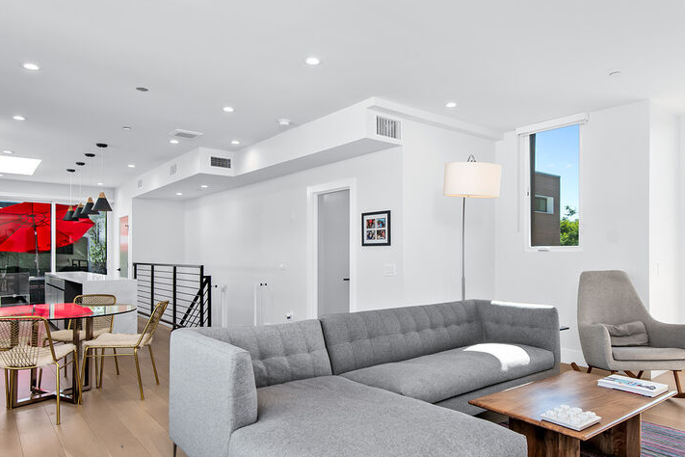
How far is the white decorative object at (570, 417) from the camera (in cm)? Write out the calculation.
Opposite edges: (540, 415), (601, 419)
Real span ≈ 29.7 cm
Span in pixels = √((601 - 540)² + (419 - 415)²) = 61 px
Focal length ≈ 520 px
Distance = focal length × real span / span in pixels = 520 × 29.7 / 61 = 253.2 cm
